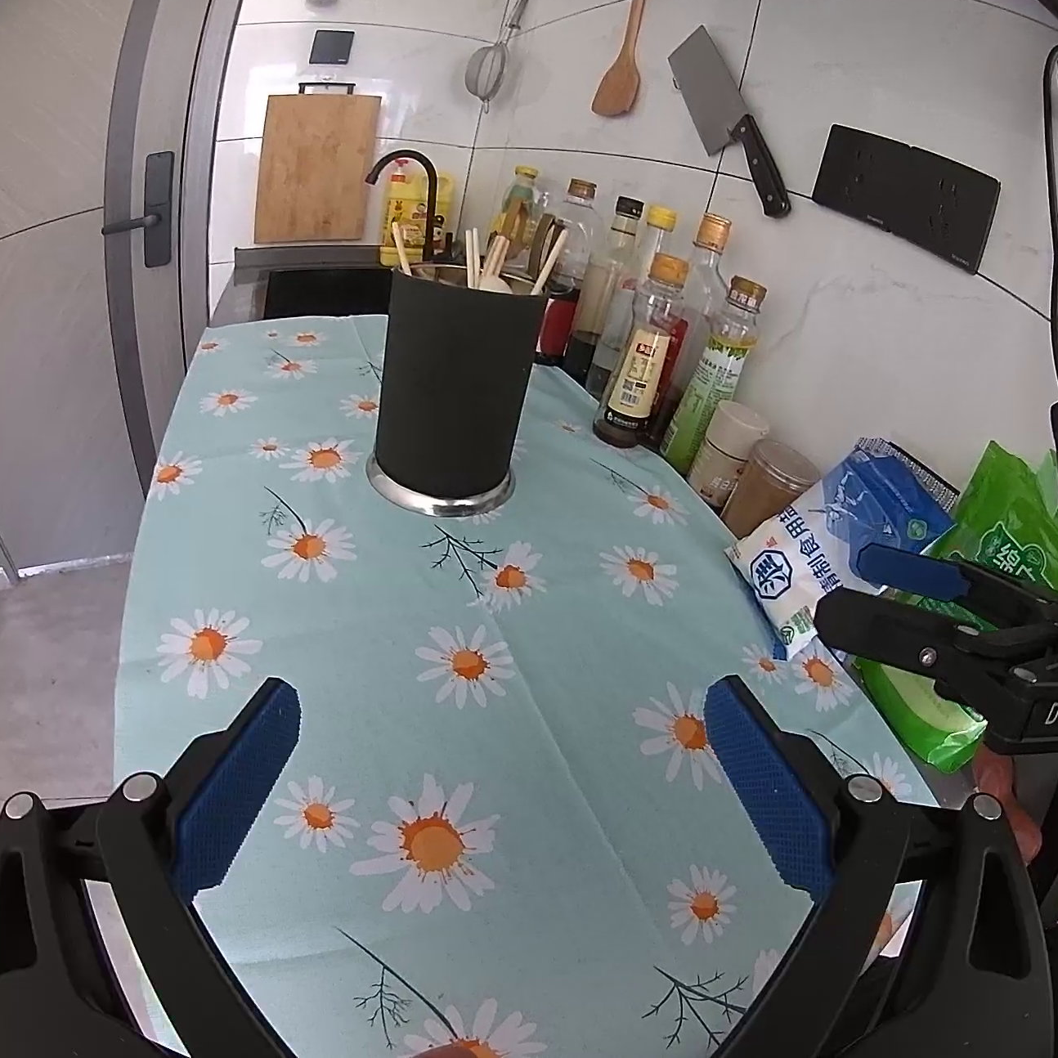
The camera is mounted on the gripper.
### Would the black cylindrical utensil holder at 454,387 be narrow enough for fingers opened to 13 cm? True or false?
true

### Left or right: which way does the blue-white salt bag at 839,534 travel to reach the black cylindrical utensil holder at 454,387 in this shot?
left

